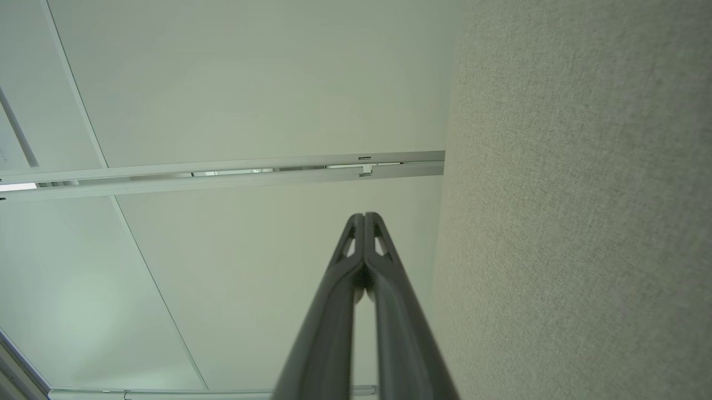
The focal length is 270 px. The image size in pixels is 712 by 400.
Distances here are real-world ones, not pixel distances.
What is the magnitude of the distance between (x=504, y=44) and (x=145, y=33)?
1.998ft

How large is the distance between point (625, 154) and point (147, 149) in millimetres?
729

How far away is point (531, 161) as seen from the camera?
0.548 ft

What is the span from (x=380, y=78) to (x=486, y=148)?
39.0 centimetres

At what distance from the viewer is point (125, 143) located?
56.8 cm

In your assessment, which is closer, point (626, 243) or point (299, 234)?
point (626, 243)

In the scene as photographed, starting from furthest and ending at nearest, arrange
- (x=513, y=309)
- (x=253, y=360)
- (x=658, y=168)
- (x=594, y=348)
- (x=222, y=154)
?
(x=253, y=360), (x=222, y=154), (x=513, y=309), (x=594, y=348), (x=658, y=168)

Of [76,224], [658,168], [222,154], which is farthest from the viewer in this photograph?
[76,224]

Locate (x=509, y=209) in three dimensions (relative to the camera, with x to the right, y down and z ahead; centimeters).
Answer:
(10.7, 0.8, 19.0)

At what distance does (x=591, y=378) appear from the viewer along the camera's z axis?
0.131 metres

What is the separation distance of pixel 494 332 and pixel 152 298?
2.946 feet

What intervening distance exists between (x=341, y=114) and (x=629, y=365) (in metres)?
0.533

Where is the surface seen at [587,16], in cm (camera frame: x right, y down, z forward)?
(10.9, -8.6, 12.3)

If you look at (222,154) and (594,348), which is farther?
(222,154)

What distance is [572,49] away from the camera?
0.133 meters

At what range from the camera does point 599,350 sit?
0.127 meters

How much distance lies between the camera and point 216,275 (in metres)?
0.731

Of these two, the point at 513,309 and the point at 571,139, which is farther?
the point at 513,309

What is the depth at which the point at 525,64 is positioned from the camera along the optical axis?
0.549ft

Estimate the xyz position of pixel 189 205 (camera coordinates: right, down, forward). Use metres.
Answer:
(-0.386, 0.017, 0.633)

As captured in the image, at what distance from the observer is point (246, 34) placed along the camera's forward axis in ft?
1.615

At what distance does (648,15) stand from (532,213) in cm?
10.7

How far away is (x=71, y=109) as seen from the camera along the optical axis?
1.809 feet
